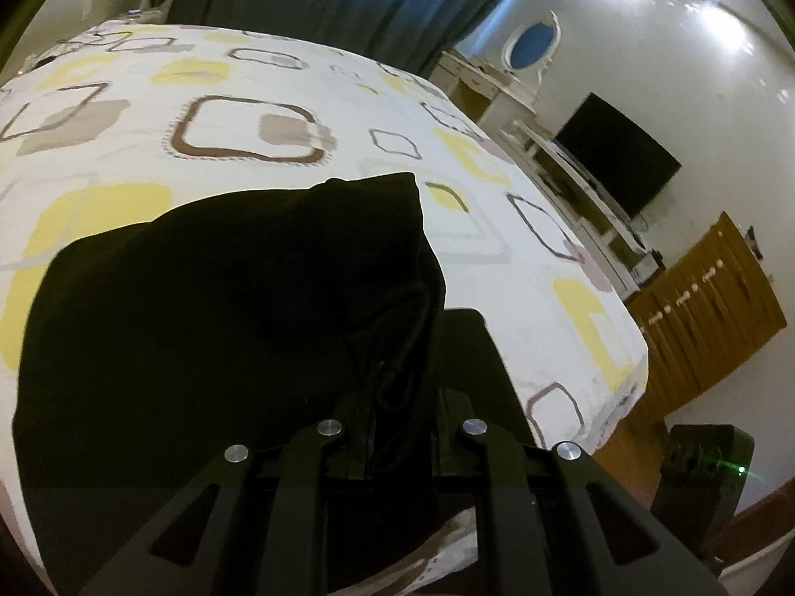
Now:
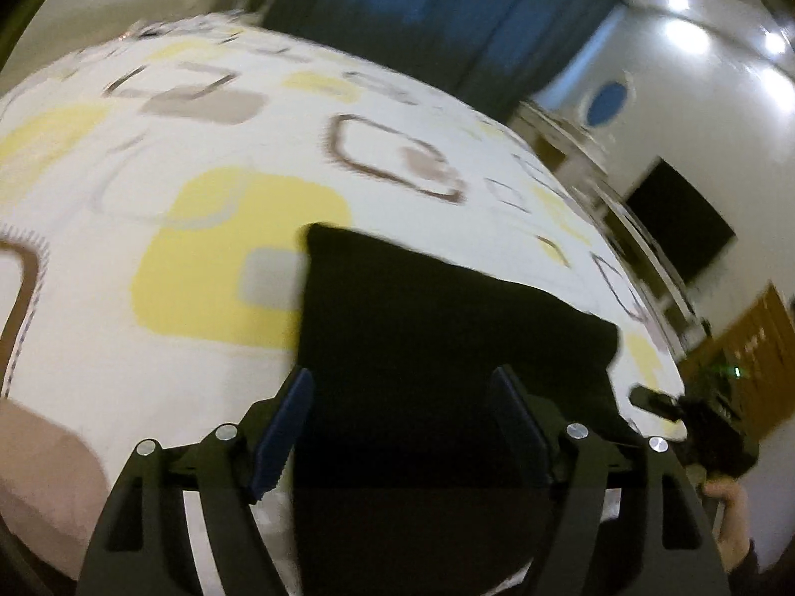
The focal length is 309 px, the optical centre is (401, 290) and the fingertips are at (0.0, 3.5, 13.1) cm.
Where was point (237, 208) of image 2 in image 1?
[71, 230]
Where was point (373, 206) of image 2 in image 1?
[203, 189]
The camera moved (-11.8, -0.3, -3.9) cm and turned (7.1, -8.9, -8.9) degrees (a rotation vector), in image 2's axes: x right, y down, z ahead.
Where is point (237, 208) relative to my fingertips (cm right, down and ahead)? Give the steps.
In image 1: (71, 230)
Lens distortion: too large to triangulate
Depth by eye ≈ 24.4 cm
Right of the camera ≈ -14.9 cm
Down from the camera ≈ -7.4 cm
Offset = (right, down, depth) − fingertips = (-14.9, -7.4, 24.4) − (0.0, 3.5, 13.1) = (-14.9, -10.9, 11.3) cm
Is that point where the fingertips would close? no
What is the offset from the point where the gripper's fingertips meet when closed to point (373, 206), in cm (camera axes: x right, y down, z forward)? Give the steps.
In image 1: (203, 189)
Lens distortion: too large to triangulate
Depth by eye ≈ 34.6 cm
Right of the camera ≈ -3.2 cm
Down from the camera ≈ -9.7 cm
Offset = (right, down, depth) − fingertips = (-3.2, -9.7, 34.6) − (0.0, 3.5, 13.1) = (-3.2, -13.2, 21.5) cm
Is that point where the fingertips would close? no
